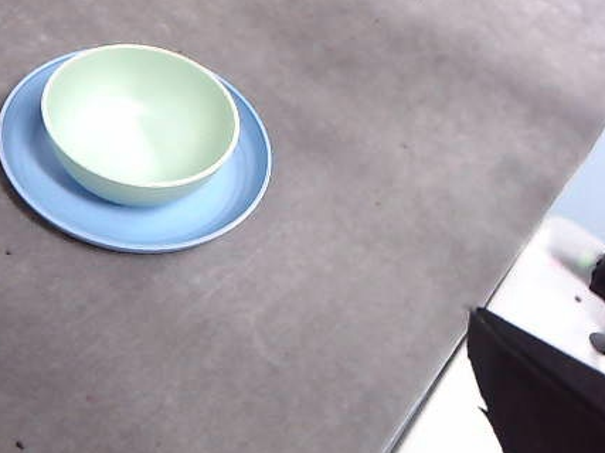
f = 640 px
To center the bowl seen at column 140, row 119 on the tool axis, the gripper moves 0.075 m to the left and 0.066 m down.
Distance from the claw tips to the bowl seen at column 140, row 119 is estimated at 0.403 m.
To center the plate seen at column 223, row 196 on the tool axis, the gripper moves 0.009 m to the left and 0.111 m down.
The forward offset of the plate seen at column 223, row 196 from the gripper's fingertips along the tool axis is 0.340 m.
